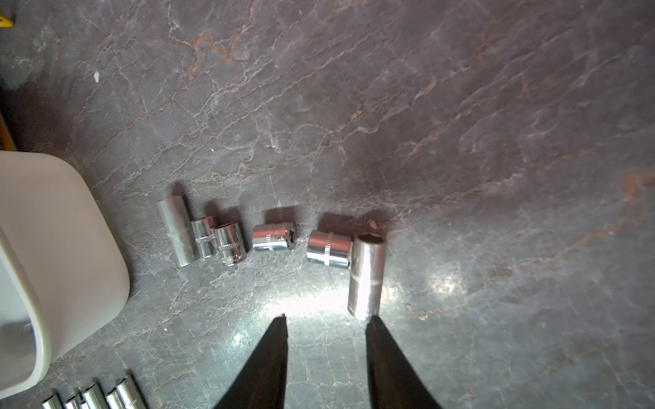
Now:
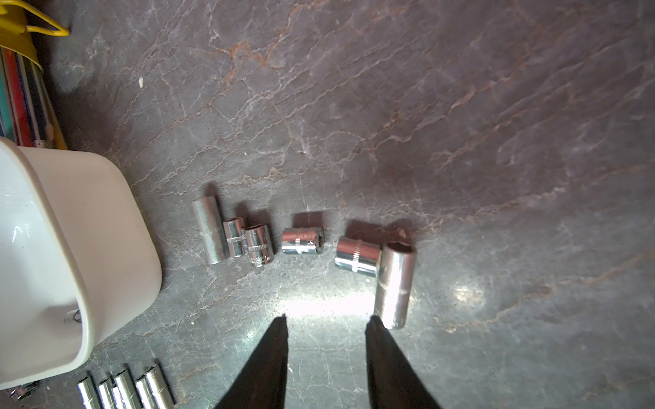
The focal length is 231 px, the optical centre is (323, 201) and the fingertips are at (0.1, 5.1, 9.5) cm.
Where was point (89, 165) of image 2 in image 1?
[42, 166]
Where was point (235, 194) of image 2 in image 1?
[203, 192]
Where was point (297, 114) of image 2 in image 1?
[264, 107]
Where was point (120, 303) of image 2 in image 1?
[81, 314]
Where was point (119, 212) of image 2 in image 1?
[77, 217]
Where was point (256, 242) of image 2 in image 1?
[226, 241]
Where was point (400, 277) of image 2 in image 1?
[371, 268]
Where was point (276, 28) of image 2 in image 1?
[239, 18]
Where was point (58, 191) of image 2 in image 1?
[2, 196]
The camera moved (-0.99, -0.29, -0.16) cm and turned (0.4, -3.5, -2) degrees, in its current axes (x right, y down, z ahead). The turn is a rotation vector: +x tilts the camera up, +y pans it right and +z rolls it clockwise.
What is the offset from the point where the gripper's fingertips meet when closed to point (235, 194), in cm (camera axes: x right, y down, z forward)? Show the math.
In image 1: (203, 192)
Lens distortion: small
Corrected for the turn = (203, 192) rotated by (-0.4, 3.5, 2) degrees = (221, 190)
Parallax in x = 221 - 235 = -14 px
Pixels from centre = 221 - 323 = -102 px
Depth = (focal length * move right - pixels from centre * move ahead) / parallax = (231 * (-0.99) - (-102) * (-0.16)) / (-14) = (-228.69 - 16.32) / (-14) = -245.01 / (-14) = 17.5 cm
Right of the camera = (x - centre x) * depth / focal length = (235 - 323) * 17.5 / 231 = -6.7 cm
Down from the camera = (y - centre y) * depth / focal length = (194 - 201) * 17.5 / 231 = -0.5 cm
Offset = (right, down, depth) - fingertips = (-6.7, -0.5, 17.5) - (0.1, 5.1, 9.5) = (-6.8, -5.6, 8.0) cm
Would the fingertips close on that exact spot? no
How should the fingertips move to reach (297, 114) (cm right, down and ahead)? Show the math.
In image 1: (264, 107)
Lens distortion: small
Corrected for the turn = (264, 107) rotated by (-0.4, 3.5, 2) degrees = (282, 108)
Parallax in x = 282 - 297 = -15 px
Pixels from centre = 282 - 323 = -41 px
Depth = (focal length * move right - pixels from centre * move ahead) / parallax = (231 * (-0.99) - (-41) * (-0.16)) / (-15) = (-228.69 - 6.56) / (-15) = -235.25 / (-15) = 15.7 cm
Right of the camera: about -1.8 cm
Down from the camera: about -5.6 cm
Offset = (right, down, depth) - fingertips = (-1.8, -5.6, 15.7) - (0.1, 5.1, 9.5) = (-1.9, -10.7, 6.2) cm
Would the fingertips close on that exact spot? no
